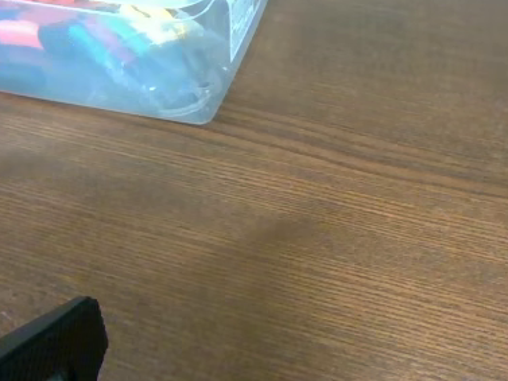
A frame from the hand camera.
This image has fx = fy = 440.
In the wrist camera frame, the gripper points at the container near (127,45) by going up.
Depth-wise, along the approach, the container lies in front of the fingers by 15.7 cm.
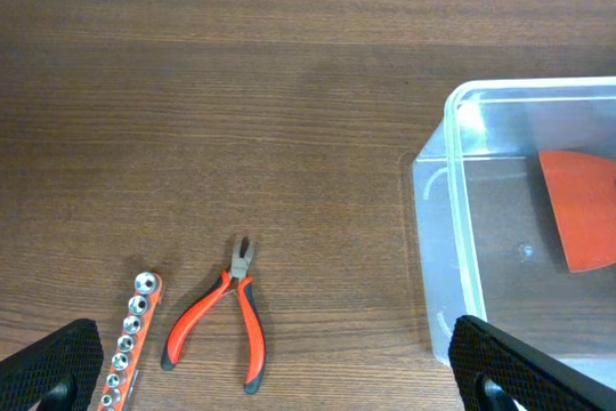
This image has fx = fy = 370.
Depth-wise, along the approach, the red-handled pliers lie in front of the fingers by 16.0 cm.
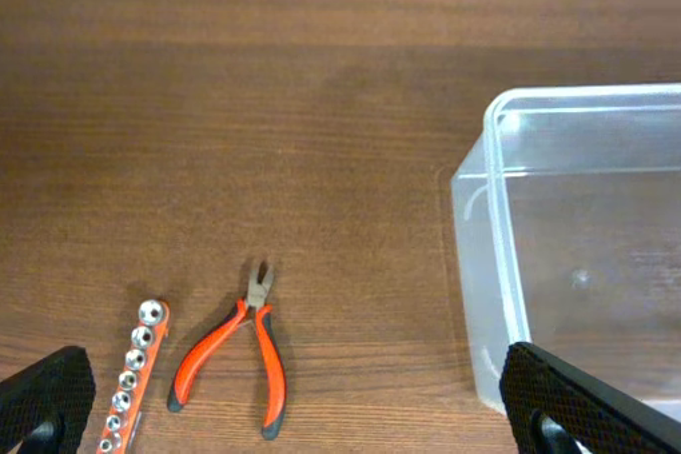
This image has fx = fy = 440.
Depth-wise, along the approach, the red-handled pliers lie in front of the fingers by 15.0 cm.
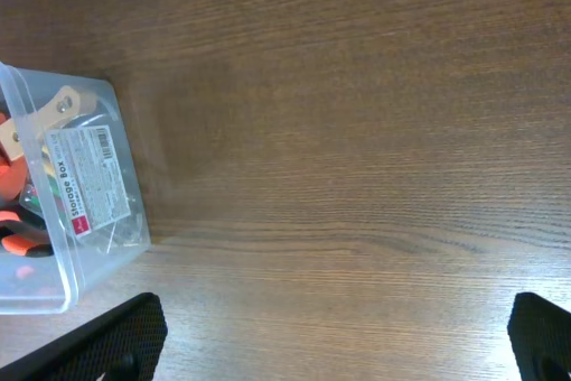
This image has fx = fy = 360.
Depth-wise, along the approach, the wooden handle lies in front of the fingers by 20.4 cm.
